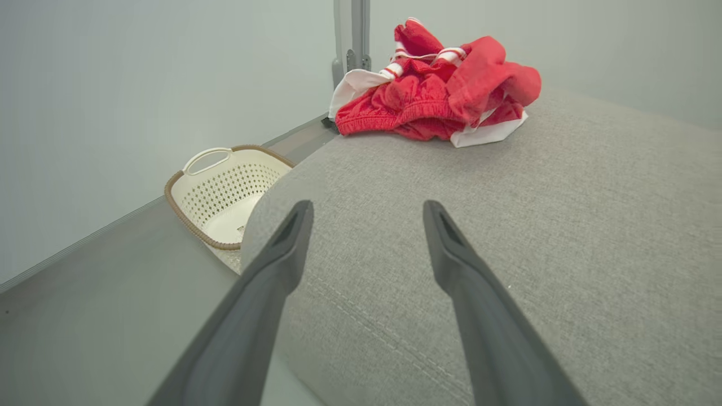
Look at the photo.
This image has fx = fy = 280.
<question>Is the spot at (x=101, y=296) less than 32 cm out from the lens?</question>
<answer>no</answer>
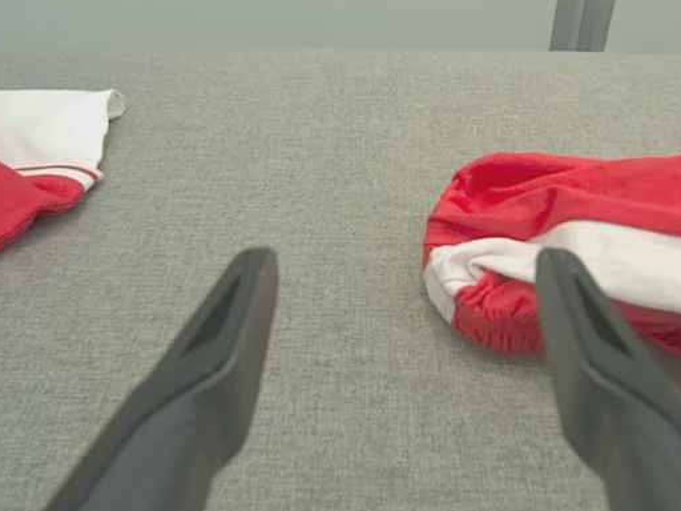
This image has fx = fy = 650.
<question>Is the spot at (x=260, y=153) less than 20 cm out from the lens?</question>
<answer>no</answer>
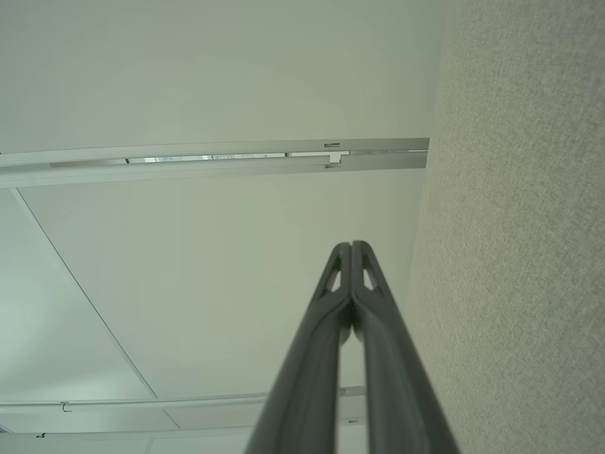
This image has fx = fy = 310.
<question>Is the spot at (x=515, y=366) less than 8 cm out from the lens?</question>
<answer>no</answer>
